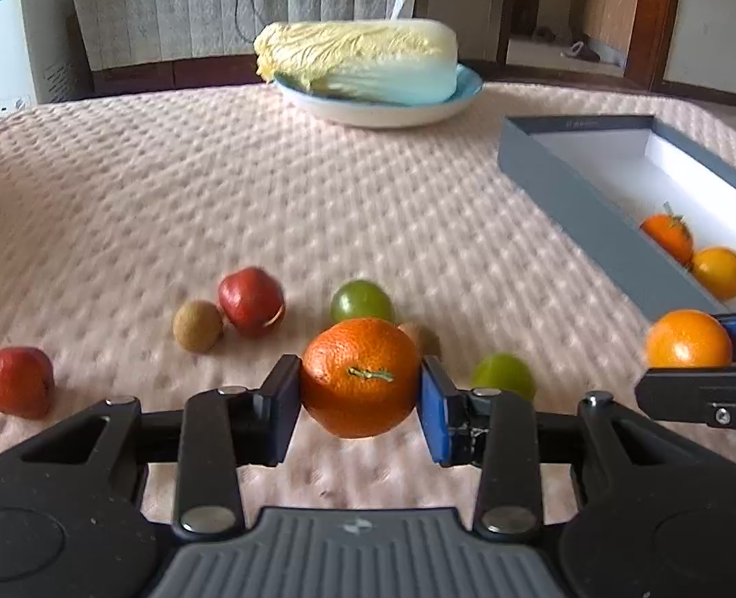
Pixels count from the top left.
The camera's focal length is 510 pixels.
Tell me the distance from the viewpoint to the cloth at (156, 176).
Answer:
Maybe 0.352 m.
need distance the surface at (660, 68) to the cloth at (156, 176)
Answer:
It's about 2.840 m.
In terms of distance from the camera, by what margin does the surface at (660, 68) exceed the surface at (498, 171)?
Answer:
Approximately 1.865 m.
